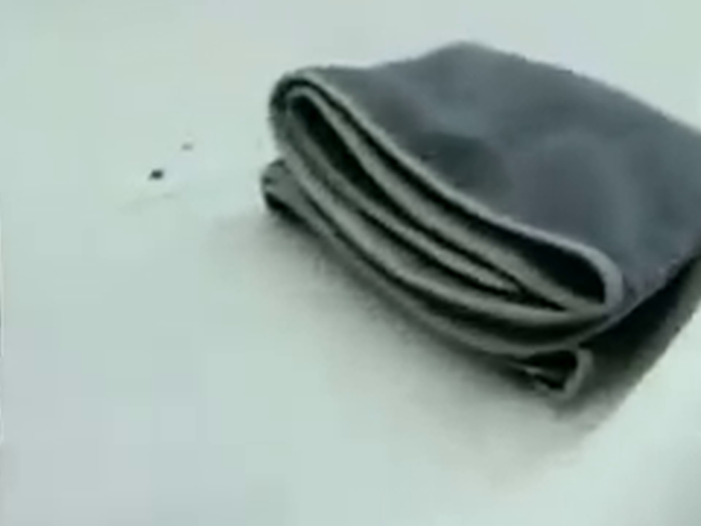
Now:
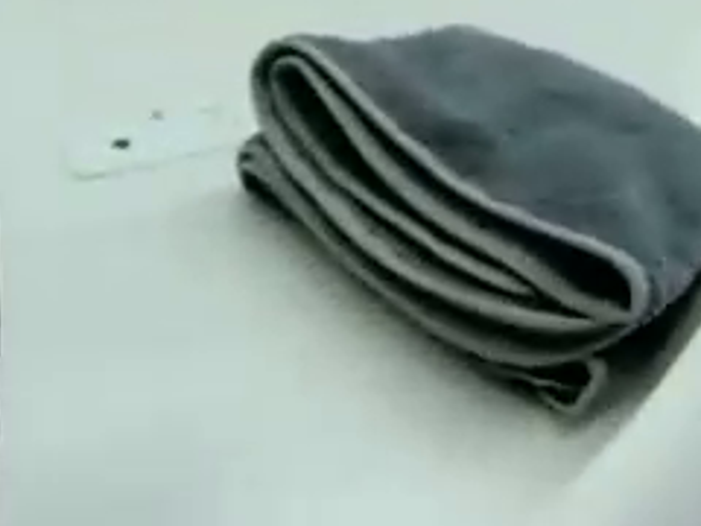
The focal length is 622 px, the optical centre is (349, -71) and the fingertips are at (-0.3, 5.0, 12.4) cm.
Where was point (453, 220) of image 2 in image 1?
[450, 227]
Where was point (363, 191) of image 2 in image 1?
[371, 206]
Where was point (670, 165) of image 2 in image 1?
[653, 165]
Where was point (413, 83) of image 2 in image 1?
[415, 102]
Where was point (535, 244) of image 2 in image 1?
[522, 246]
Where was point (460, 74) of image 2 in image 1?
[461, 90]
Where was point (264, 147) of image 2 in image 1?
[284, 171]
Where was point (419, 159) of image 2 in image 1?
[417, 174]
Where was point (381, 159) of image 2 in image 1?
[385, 176]
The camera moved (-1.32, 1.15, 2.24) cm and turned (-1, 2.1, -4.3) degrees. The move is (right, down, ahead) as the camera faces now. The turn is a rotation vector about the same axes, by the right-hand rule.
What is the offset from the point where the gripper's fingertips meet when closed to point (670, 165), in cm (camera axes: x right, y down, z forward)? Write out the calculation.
Same point in image 1: (653, 165)
Lens distortion: too large to triangulate
Depth ≈ 20.5 cm
Right of the camera ≈ 12.5 cm
Down from the camera ≈ 9.1 cm
Offset = (right, down, depth) − fingertips = (12.5, 9.1, 20.5) − (-0.3, 5.0, 12.4) = (12.8, 4.1, 8.1) cm
Between the fingers? no
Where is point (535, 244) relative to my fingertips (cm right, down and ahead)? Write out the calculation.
Same point in image 1: (522, 246)
Lens distortion: too large to triangulate
Depth ≈ 16.1 cm
Right of the camera ≈ 5.5 cm
Down from the camera ≈ 9.3 cm
Offset = (right, down, depth) − fingertips = (5.5, 9.3, 16.1) − (-0.3, 5.0, 12.4) = (5.8, 4.3, 3.7) cm
Between the fingers? no
